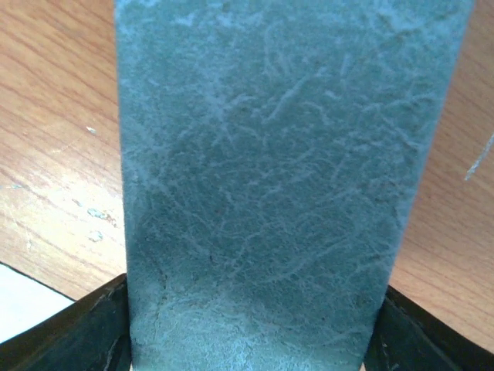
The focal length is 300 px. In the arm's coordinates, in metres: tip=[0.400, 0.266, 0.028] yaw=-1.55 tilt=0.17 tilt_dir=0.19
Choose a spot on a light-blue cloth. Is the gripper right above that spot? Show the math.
Light-blue cloth: pixel (279, 119)
Where the gripper would land: (251, 287)
Gap right in the image ≈ 0.007 m
Gap up in the image ≈ 0.054 m
Image right, in the arm's axes = (cos(yaw), sin(yaw)) = (cos(-1.55), sin(-1.55)) = (0.021, -1.000)
Image up, in the arm's axes = (-sin(yaw), cos(yaw)) = (1.000, 0.021)
Move = gap right × image right + gap up × image up = 0.007 × (0.021, -1.000) + 0.054 × (1.000, 0.021) = (0.054, -0.006) m
New position = tip + move = (0.400, 0.266) + (0.054, -0.006) = (0.454, 0.260) m
Distance to move = √(0.054² + (-0.006)²) = 0.054 m
Lined up (within 0.02 m)? 0.054 ≥ 0.02, so no
